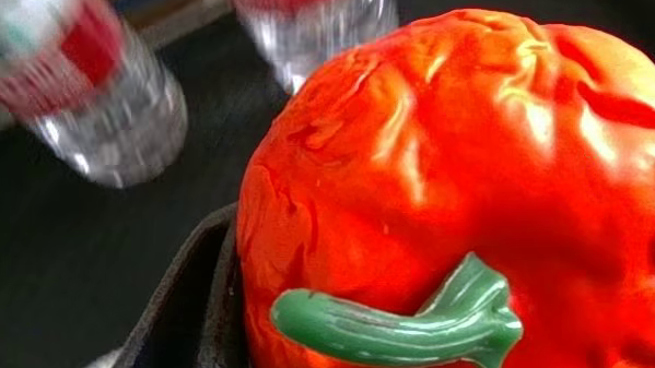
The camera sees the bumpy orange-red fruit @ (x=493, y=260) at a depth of 8.0 centimeters.
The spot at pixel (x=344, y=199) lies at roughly 8.3 centimeters from the camera.
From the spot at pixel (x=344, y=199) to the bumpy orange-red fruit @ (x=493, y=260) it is 1.9 centimeters.
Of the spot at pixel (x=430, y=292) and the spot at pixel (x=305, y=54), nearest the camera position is the spot at pixel (x=430, y=292).
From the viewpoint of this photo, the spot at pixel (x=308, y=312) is 7.9 centimeters away.
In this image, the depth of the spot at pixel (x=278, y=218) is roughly 8.9 centimeters.
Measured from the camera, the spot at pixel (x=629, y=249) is 7.7 centimeters away.
